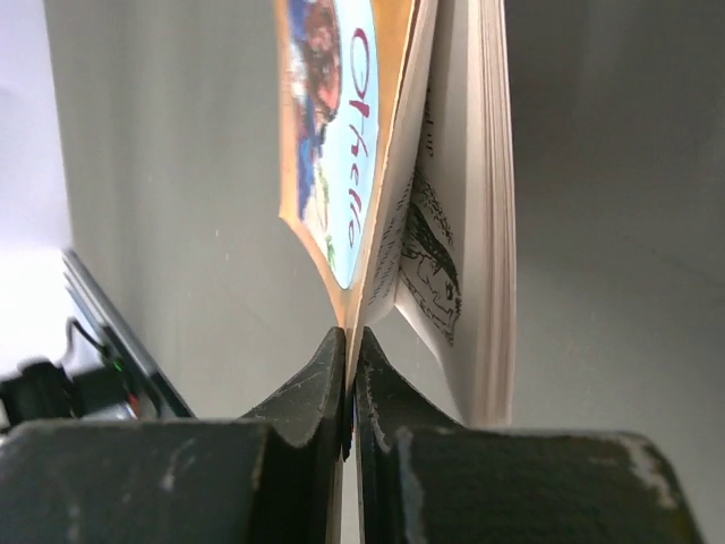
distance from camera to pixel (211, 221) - 351mm
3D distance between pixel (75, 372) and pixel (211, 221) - 369mm
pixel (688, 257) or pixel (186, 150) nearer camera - pixel (688, 257)
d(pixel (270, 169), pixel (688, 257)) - 223mm
